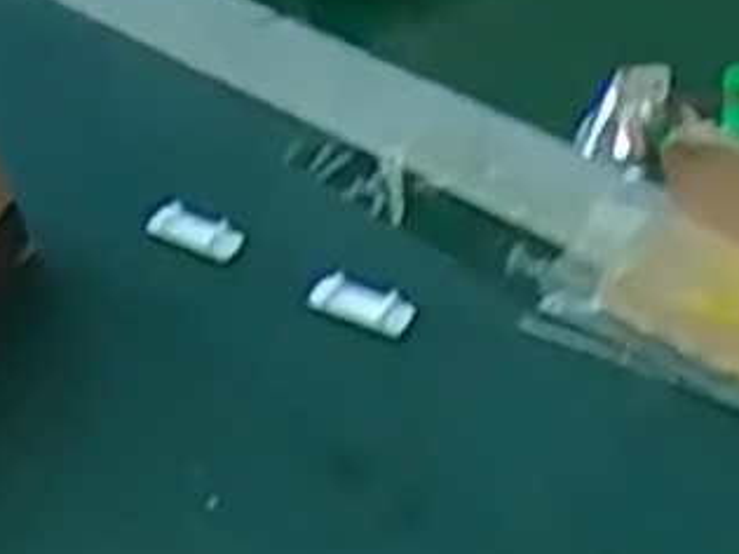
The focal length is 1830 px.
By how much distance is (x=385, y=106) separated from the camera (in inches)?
27.76

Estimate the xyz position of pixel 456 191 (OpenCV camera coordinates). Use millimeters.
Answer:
(32, -31, 664)

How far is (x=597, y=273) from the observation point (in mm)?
617

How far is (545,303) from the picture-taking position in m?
0.609

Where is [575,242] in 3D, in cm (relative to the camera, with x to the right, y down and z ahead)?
(7.2, -1.2, 62.9)

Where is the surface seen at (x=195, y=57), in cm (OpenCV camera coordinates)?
(-6.5, -8.3, 70.6)

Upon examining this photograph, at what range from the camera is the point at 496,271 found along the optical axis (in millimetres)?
629

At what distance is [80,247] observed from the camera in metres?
0.680

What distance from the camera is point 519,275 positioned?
2.044 feet

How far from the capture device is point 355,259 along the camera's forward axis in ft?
2.128

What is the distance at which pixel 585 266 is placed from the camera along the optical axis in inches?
24.41

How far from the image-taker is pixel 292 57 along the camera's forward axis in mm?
713
